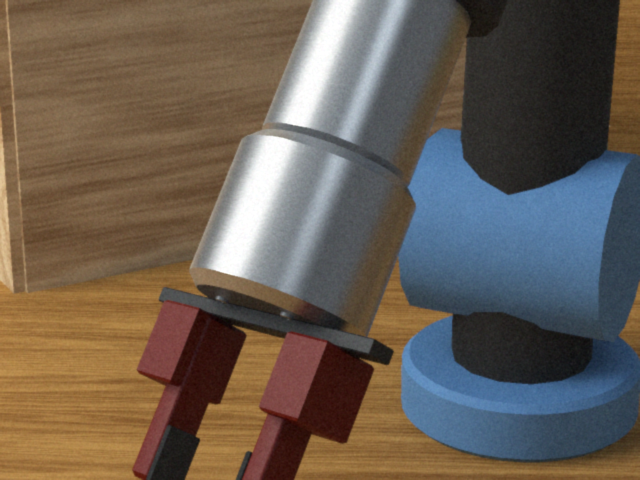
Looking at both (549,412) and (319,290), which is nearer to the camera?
(319,290)

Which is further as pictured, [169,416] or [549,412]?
[549,412]

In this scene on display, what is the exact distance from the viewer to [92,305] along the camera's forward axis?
113.7 cm

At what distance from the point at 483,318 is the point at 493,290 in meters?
0.03

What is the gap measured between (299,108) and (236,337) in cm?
9.3

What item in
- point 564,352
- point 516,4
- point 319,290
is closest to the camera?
point 319,290

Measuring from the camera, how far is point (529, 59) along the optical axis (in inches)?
35.20

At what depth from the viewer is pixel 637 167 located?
3.069 ft

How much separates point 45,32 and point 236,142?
163 millimetres

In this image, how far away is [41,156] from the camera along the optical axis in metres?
1.13

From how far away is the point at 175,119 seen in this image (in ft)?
3.83

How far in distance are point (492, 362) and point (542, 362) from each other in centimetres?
2.7

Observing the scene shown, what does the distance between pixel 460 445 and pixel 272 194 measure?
1.194ft

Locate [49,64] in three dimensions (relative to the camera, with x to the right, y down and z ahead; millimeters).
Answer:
(-172, -112, 1111)

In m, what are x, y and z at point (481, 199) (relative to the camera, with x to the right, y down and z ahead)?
(0.085, -0.021, 0.920)

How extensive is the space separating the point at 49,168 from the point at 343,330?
1.804 feet

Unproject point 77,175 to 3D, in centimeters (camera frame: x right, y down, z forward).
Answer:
(-15.9, -4.2, 114.6)

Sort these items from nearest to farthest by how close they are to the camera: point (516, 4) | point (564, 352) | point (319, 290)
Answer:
point (319, 290), point (516, 4), point (564, 352)

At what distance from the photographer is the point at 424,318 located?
1.12 metres

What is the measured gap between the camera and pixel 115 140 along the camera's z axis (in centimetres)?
115.1

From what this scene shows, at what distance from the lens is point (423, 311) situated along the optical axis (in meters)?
1.13

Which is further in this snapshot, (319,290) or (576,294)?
(576,294)

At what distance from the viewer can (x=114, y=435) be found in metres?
0.97
